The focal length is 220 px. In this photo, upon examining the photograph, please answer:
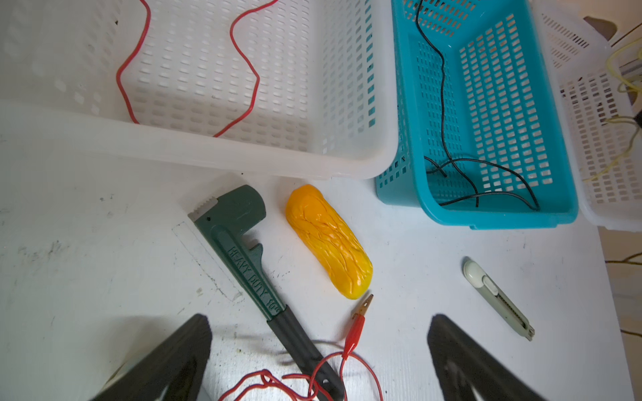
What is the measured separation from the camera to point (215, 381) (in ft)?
0.64

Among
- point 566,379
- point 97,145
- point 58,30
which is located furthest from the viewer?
point 566,379

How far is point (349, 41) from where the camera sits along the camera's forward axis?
237 mm

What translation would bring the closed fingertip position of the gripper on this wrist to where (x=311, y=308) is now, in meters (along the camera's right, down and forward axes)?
(-0.009, 0.057, 0.143)

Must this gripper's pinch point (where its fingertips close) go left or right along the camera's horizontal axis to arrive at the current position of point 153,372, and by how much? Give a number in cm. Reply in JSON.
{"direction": "left", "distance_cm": 4.7}

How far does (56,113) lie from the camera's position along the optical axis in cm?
10.9

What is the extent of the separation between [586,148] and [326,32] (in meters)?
0.56

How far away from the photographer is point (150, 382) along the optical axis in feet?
0.21

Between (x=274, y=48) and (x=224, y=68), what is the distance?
67mm

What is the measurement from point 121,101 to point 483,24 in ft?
1.67

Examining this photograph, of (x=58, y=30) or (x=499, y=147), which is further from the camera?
(x=499, y=147)

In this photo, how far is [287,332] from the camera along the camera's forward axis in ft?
0.69

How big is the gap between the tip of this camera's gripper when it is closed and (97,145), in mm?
139

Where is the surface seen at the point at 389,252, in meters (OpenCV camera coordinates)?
(0.087, 0.063, 0.286)

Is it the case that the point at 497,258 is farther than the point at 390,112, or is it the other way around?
the point at 497,258

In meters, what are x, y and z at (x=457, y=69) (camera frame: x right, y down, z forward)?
(0.244, -0.217, 0.398)

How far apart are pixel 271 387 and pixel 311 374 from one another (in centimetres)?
3.9

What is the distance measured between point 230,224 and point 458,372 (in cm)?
18.4

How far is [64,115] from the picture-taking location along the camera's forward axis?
4.32 inches

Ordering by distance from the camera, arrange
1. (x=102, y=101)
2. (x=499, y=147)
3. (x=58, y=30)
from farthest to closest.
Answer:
(x=499, y=147)
(x=102, y=101)
(x=58, y=30)

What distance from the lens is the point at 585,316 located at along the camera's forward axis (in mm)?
422

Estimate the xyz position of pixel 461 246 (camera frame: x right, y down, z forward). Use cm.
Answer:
(21.1, 6.6, 33.5)

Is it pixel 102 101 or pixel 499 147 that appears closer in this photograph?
pixel 102 101

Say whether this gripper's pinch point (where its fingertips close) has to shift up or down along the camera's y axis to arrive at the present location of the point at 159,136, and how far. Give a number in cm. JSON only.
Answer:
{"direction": "up", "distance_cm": 8.3}

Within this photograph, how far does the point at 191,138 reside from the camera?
0.13 meters

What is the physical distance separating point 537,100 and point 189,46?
1.465ft

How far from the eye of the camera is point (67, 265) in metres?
0.17
